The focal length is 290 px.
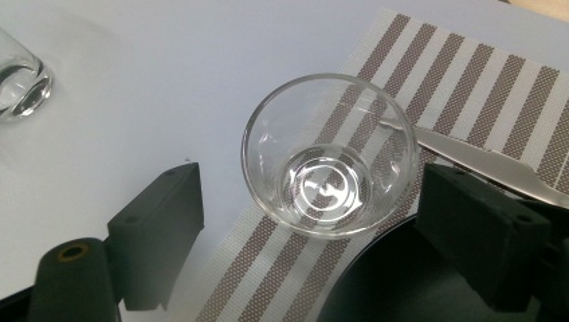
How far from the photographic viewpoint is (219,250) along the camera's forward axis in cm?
19.7

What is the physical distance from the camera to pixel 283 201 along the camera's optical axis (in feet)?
0.661

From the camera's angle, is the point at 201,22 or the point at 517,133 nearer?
the point at 517,133

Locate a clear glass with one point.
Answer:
(332, 154)

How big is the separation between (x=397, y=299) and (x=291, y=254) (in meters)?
0.068

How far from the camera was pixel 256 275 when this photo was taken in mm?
189

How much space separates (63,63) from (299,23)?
225 mm

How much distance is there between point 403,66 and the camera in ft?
0.755

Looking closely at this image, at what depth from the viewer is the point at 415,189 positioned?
198 millimetres

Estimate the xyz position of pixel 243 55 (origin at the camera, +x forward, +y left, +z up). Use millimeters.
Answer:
(252, 34, 92)

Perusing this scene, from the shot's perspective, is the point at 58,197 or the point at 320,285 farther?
the point at 58,197

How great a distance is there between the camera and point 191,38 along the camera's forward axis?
0.266 metres

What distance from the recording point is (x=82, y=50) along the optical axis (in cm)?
27.6

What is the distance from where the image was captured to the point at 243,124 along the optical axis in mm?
229

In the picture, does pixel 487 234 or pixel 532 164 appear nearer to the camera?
pixel 487 234

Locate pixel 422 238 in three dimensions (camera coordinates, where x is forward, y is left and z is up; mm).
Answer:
(166, -80, -44)

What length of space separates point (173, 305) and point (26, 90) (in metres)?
0.234

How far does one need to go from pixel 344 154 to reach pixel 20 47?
0.288 m
